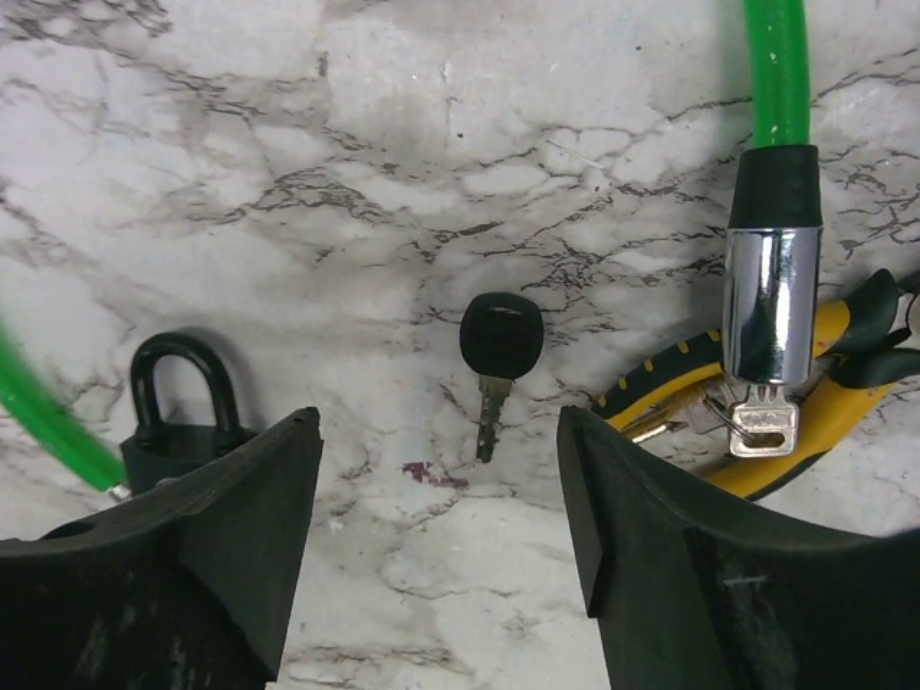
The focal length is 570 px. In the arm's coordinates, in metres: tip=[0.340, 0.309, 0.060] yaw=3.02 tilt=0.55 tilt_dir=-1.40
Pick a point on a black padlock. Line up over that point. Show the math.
Black padlock: pixel (161, 452)
Going straight down, the gripper lands at: (468, 368)
Offset right in the image: about -0.110 m
Offset up in the image: about -0.032 m
Image right, in the arm's axes = (cos(yaw), sin(yaw)) = (cos(3.02), sin(3.02)) = (-0.993, 0.121)
Image up, in the arm's axes = (-sin(yaw), cos(yaw)) = (-0.121, -0.993)
Move = offset right * image right + offset up * image up = -0.110 * (-0.993, 0.121) + (-0.032) * (-0.121, -0.993) = (0.113, 0.018) m
New position = tip + move = (0.340, 0.309) + (0.113, 0.018) = (0.453, 0.327) m
Distance to move = sqrt(0.113^2 + 0.018^2) = 0.114 m
Lined up to begin with (within 0.02 m)? 0.114 >= 0.02, so no
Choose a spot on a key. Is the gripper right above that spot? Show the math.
Key: pixel (765, 420)
Going straight down, the gripper lands at: (468, 368)
Offset right in the image: about 0.086 m
Offset up in the image: about -0.003 m
Image right, in the arm's axes = (cos(yaw), sin(yaw)) = (cos(3.02), sin(3.02)) = (-0.993, 0.121)
Image up, in the arm's axes = (-sin(yaw), cos(yaw)) = (-0.121, -0.993)
Move = offset right * image right + offset up * image up = 0.086 * (-0.993, 0.121) + (-0.003) * (-0.121, -0.993) = (-0.085, 0.013) m
New position = tip + move = (0.340, 0.309) + (-0.085, 0.013) = (0.255, 0.322) m
Distance to move = sqrt((-0.085)^2 + 0.013^2) = 0.086 m
Lined up (within 0.02 m)? 0.086 >= 0.02, so no
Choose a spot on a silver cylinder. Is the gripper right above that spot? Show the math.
Silver cylinder: pixel (771, 262)
Going straight down, the gripper lands at: (468, 368)
Offset right in the image: about 0.079 m
Offset up in the image: about 0.042 m
Image right, in the arm's axes = (cos(yaw), sin(yaw)) = (cos(3.02), sin(3.02)) = (-0.993, 0.121)
Image up, in the arm's axes = (-sin(yaw), cos(yaw)) = (-0.121, -0.993)
Move = offset right * image right + offset up * image up = 0.079 * (-0.993, 0.121) + 0.042 * (-0.121, -0.993) = (-0.084, -0.032) m
New position = tip + move = (0.340, 0.309) + (-0.084, -0.032) = (0.256, 0.277) m
Distance to move = sqrt((-0.084)^2 + (-0.032)^2) = 0.090 m
Lined up (within 0.02 m)? 0.090 >= 0.02, so no
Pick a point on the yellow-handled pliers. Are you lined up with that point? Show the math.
Yellow-handled pliers: pixel (854, 334)
Going straight down, the gripper lands at: (468, 368)
Offset right in the image: about 0.108 m
Offset up in the image: about 0.019 m
Image right, in the arm's axes = (cos(yaw), sin(yaw)) = (cos(3.02), sin(3.02)) = (-0.993, 0.121)
Image up, in the arm's axes = (-sin(yaw), cos(yaw)) = (-0.121, -0.993)
Move = offset right * image right + offset up * image up = 0.108 * (-0.993, 0.121) + 0.019 * (-0.121, -0.993) = (-0.110, -0.006) m
New position = tip + move = (0.340, 0.309) + (-0.110, -0.006) = (0.230, 0.303) m
Distance to move = sqrt((-0.110)^2 + (-0.006)^2) = 0.110 m
Lined up (within 0.02 m)? 0.110 >= 0.02, so no
